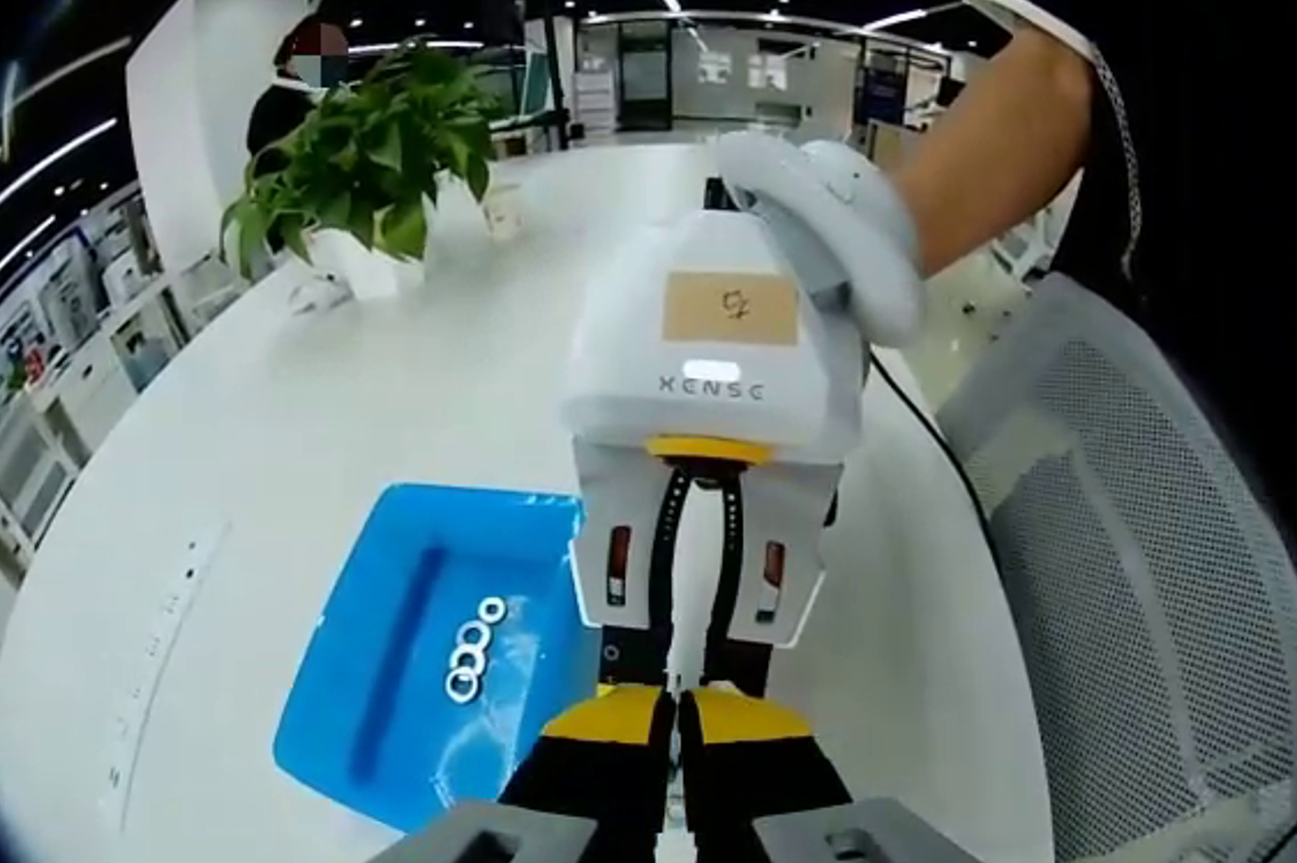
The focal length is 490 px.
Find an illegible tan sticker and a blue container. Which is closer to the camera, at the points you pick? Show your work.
Illegible tan sticker: pixel (711, 305), depth ≈ 9.0 cm
Blue container: pixel (377, 737), depth ≈ 18.6 cm
Depths: 9.0 < 18.6
Answer: illegible tan sticker
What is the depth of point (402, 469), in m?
0.324
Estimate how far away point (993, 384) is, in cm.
31.2
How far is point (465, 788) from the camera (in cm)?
17.4
